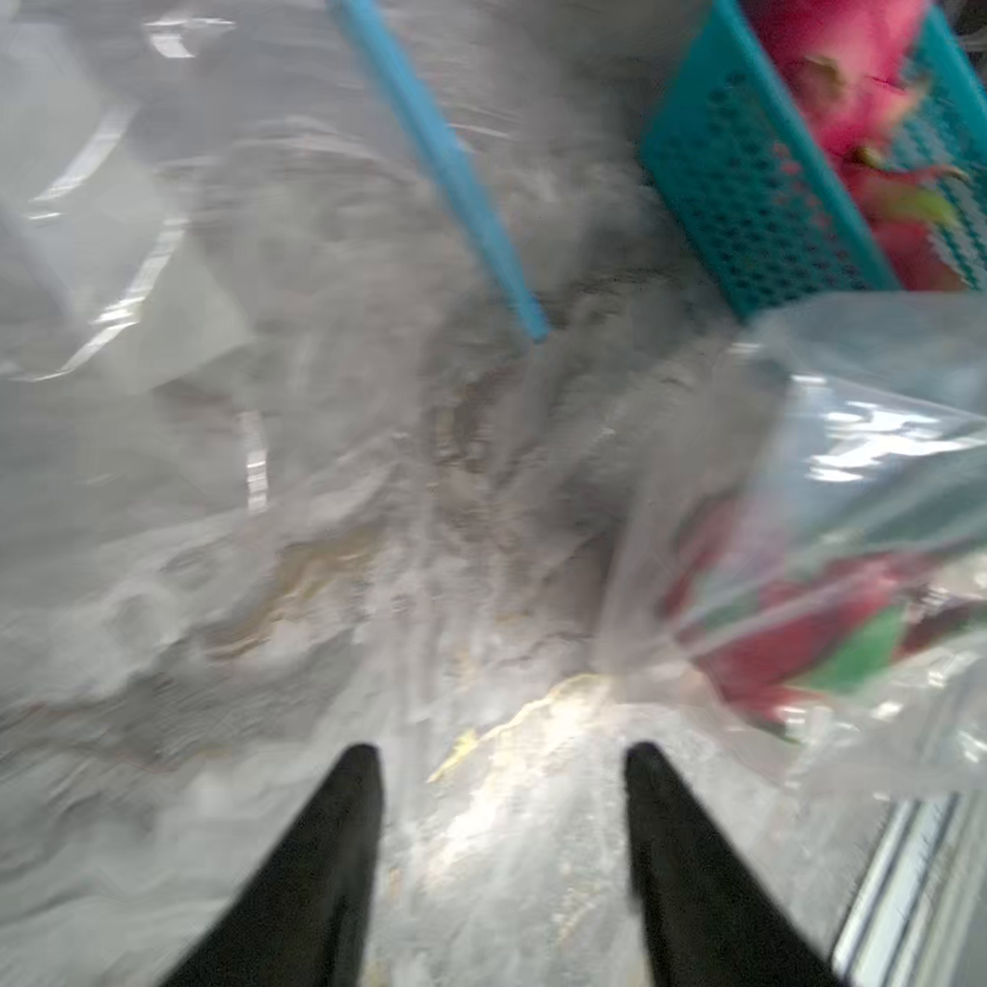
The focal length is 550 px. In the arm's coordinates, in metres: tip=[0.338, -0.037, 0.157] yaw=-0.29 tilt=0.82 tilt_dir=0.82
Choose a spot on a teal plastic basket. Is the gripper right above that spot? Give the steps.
Teal plastic basket: pixel (754, 193)
Spot straight below the gripper: (355, 685)
Error right in the picture ≈ 0.200 m
Error up in the picture ≈ 0.245 m
Picture right, in the arm's axes = (cos(yaw), sin(yaw)) = (cos(-0.29), sin(-0.29)) = (0.958, -0.286)
Picture up, in the arm's axes = (-sin(yaw), cos(yaw)) = (0.286, 0.958)
Move = error right · picture right + error up · picture up = 0.200 · (0.958, -0.286) + 0.245 · (0.286, 0.958) = (0.262, 0.178) m
Goal = tip + move = (0.338, -0.037) + (0.262, 0.178) = (0.600, 0.141) m
Distance to move = √(0.262² + 0.178²) = 0.317 m
Lined up (within 0.02 m)? 0.317 ≥ 0.02, so no
